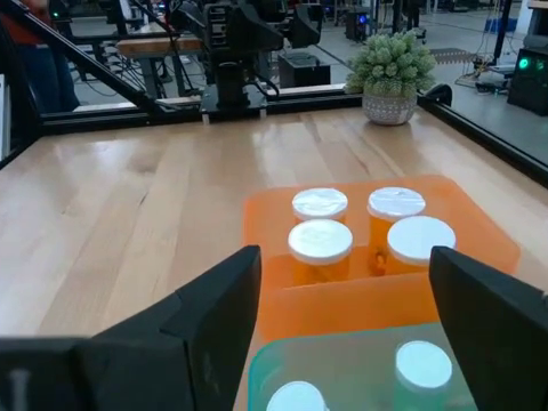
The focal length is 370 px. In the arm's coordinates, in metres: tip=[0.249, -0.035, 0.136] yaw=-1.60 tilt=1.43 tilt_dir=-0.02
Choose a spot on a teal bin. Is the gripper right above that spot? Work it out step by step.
Teal bin: at (335, 360)
Going straight down, the gripper lands: below the picture
Gap right in the picture ≈ -0.002 m
Gap up in the picture ≈ 0.037 m
Picture right, in the arm's axes = (cos(yaw), sin(yaw)) = (cos(-1.60), sin(-1.60)) = (-0.029, -1.000)
Picture up, in the arm's axes = (-sin(yaw), cos(yaw)) = (1.000, -0.029)
Move = gap right * picture right + gap up * picture up = -0.002 * (-0.029, -1.000) + 0.037 * (1.000, -0.029) = (0.037, 0.001) m
New position = tip + move = (0.249, -0.035) + (0.037, 0.001) = (0.286, -0.034) m
Length of the move = sqrt(0.037^2 + 0.001^2) = 0.037 m
Lined up (within 0.02 m)? 0.037 >= 0.02, so no
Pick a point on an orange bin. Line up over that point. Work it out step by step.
Orange bin: at (483, 233)
Going straight down, the gripper lands: below the picture
Gap right in the picture ≈ 0.112 m
Gap up in the picture ≈ 0.139 m
Picture right, in the arm's axes = (cos(yaw), sin(yaw)) = (cos(-1.60), sin(-1.60)) = (-0.029, -1.000)
Picture up, in the arm's axes = (-sin(yaw), cos(yaw)) = (1.000, -0.029)
Move = gap right * picture right + gap up * picture up = 0.112 * (-0.029, -1.000) + 0.139 * (1.000, -0.029) = (0.136, -0.116) m
New position = tip + move = (0.249, -0.035) + (0.136, -0.116) = (0.385, -0.151) m
Length of the move = sqrt(0.136^2 + (-0.116)^2) = 0.179 m
Lined up before the move (within 0.02 m)? 0.179 >= 0.02, so no
